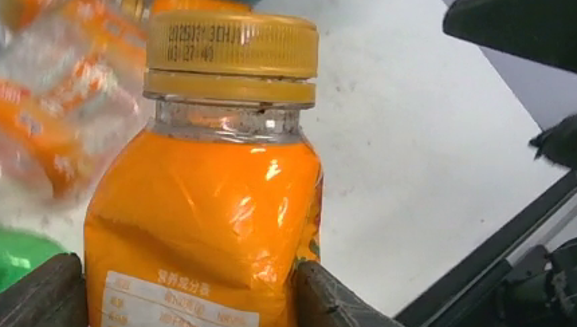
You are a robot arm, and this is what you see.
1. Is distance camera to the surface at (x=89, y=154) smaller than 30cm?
no
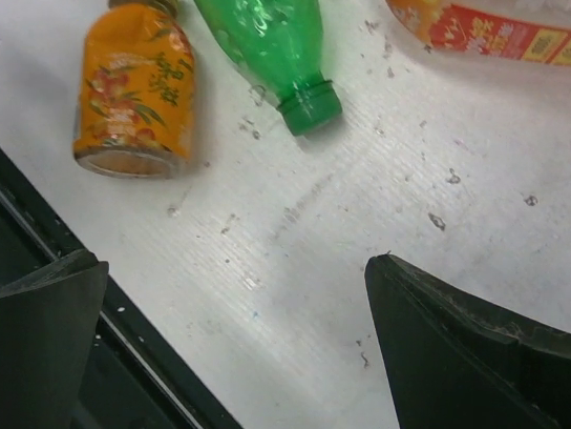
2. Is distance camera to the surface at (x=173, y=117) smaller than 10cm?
no
